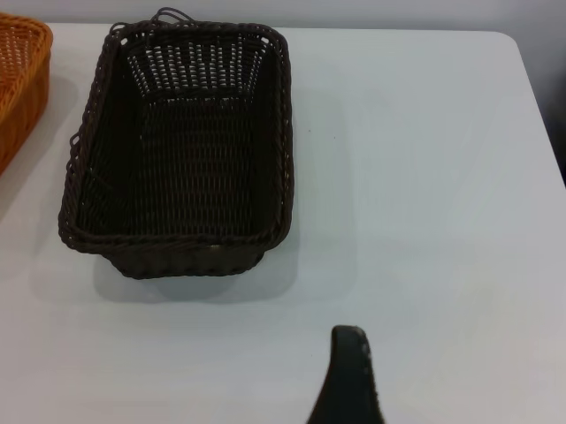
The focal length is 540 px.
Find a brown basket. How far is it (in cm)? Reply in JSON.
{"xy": [18, 79], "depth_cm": 59.0}
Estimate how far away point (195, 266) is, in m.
0.523
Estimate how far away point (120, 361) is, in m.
0.504
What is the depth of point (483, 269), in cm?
56.2
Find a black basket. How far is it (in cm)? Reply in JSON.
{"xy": [177, 150], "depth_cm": 63.3}
